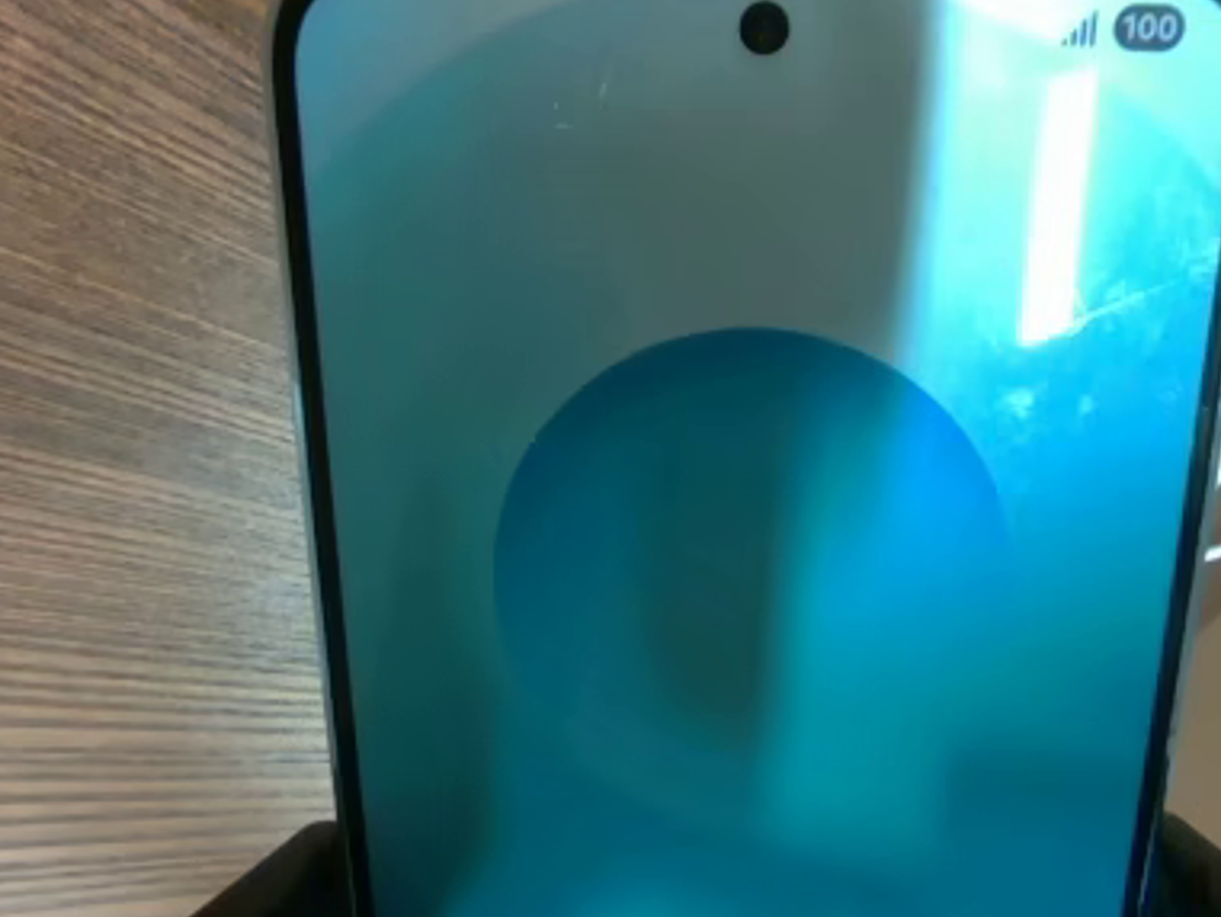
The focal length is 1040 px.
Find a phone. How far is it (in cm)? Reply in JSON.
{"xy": [773, 216], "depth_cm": 7.5}
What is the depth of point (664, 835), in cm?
9.0
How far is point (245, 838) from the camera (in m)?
0.282
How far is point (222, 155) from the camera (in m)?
0.148
